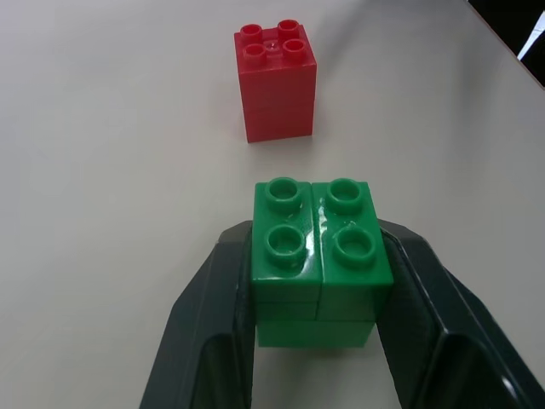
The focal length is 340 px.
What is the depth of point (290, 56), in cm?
13.5
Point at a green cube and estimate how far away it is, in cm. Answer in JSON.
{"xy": [286, 272], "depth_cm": 7.2}
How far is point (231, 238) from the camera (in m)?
0.078
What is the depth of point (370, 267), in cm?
7.3
